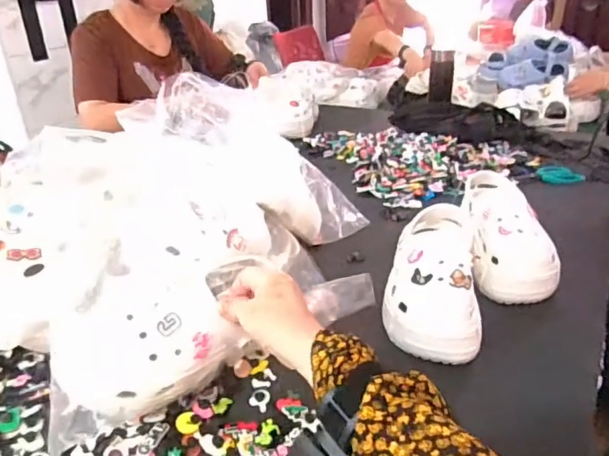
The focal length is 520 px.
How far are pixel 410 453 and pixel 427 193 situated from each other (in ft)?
2.56

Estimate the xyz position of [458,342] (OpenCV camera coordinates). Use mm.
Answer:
(175, 130, 584)

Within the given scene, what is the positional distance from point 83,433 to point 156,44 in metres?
1.25

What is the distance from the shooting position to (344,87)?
2.08m

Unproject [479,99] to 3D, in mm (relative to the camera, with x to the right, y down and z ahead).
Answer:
(536, -394, 1581)

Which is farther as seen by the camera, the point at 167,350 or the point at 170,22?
the point at 170,22

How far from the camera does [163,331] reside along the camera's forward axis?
49.5cm

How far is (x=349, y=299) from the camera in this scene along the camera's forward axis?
1.968 feet

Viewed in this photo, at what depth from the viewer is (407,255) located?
0.67 metres

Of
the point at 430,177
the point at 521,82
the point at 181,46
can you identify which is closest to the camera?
the point at 430,177

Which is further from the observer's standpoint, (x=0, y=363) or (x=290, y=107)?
(x=290, y=107)

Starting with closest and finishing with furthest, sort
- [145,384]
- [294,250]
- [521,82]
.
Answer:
[145,384], [294,250], [521,82]

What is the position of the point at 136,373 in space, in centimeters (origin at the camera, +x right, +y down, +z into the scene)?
(-15.8, 13.7, 48.6)

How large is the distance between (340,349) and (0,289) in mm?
386

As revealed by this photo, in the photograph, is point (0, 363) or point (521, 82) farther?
point (521, 82)

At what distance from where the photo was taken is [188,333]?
0.50 metres

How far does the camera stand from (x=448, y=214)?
788mm

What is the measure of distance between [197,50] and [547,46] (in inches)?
64.05

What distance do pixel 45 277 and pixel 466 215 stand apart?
57.6 centimetres

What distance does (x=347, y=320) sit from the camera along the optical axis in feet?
2.50

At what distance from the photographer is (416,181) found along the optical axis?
42.82 inches

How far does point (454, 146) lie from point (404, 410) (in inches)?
39.47

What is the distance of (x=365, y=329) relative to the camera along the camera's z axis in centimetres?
75.3
